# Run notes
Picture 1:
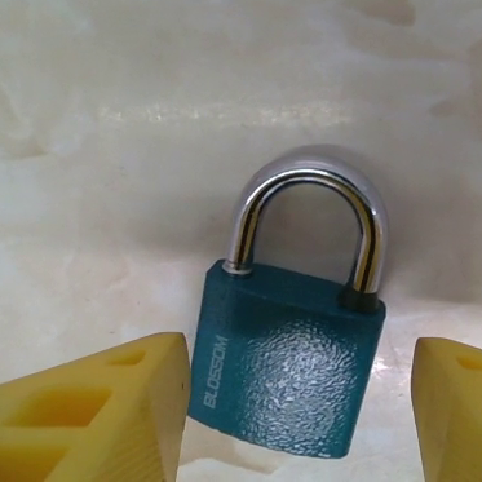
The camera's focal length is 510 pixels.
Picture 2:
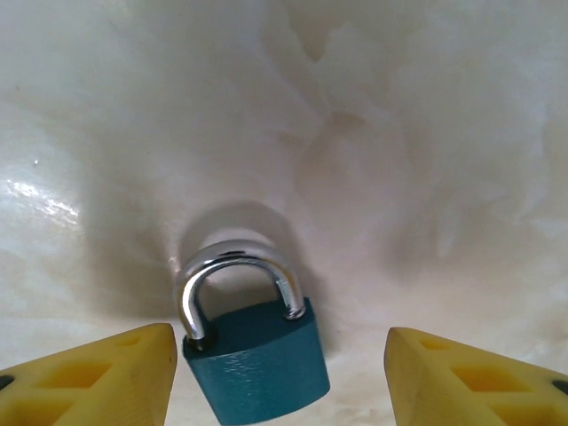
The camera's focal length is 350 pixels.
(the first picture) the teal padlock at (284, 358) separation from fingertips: 0.9 centimetres
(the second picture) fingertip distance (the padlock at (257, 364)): 0.8 centimetres
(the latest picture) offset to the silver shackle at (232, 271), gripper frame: 1.3 centimetres left, then 1.6 centimetres up, then 1.0 centimetres forward
